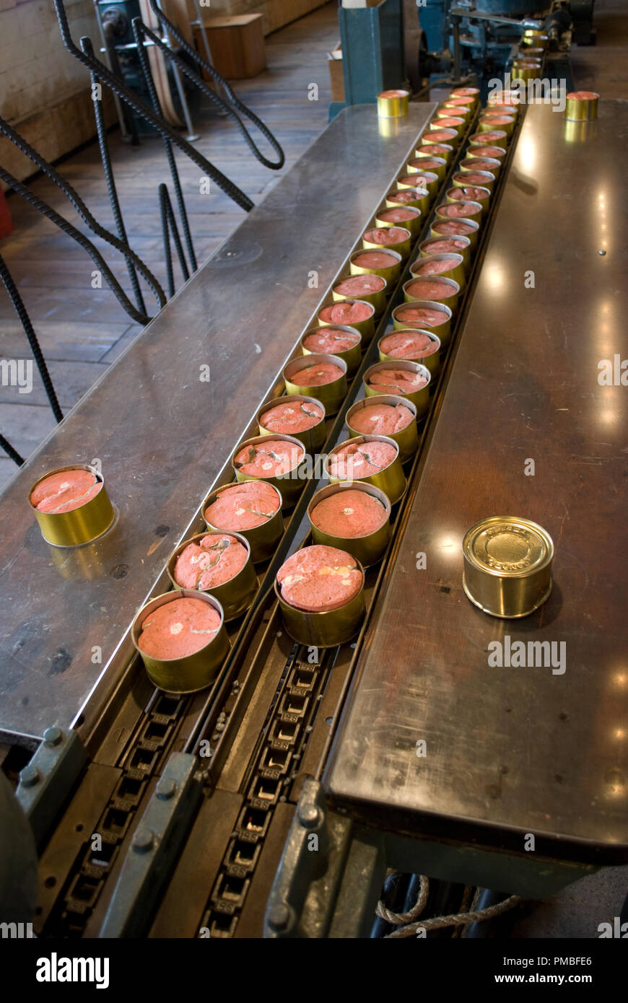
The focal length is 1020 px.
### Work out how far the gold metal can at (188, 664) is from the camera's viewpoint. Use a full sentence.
The distance from the camera to the gold metal can at (188, 664) is 91 centimeters.

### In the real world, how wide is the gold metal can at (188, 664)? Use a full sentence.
The physical width of the gold metal can at (188, 664) comes out to 8 centimeters.

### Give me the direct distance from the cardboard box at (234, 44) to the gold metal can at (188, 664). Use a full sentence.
A string stretched from the cardboard box at (234, 44) to the gold metal can at (188, 664) would measure 469 centimeters.

